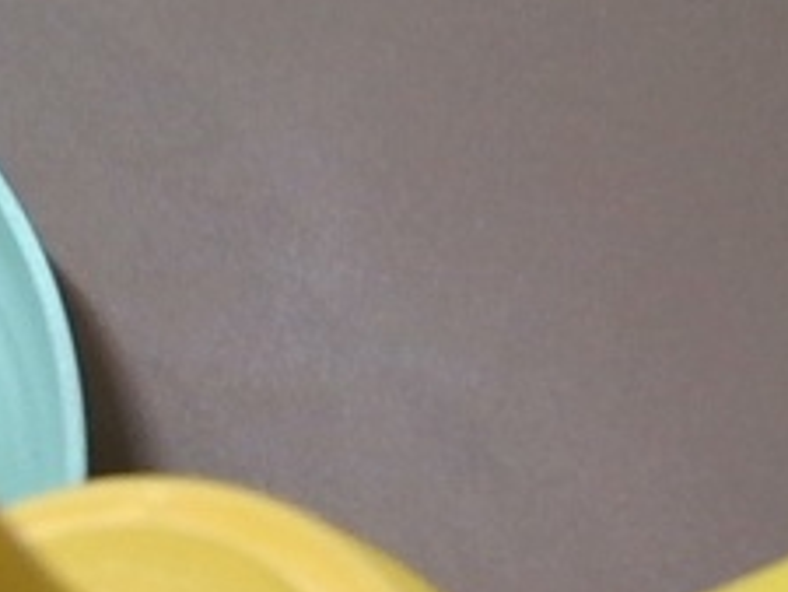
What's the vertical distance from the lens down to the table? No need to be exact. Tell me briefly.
The camera is at 21cm.
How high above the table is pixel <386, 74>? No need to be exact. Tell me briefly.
Its height is 0cm.
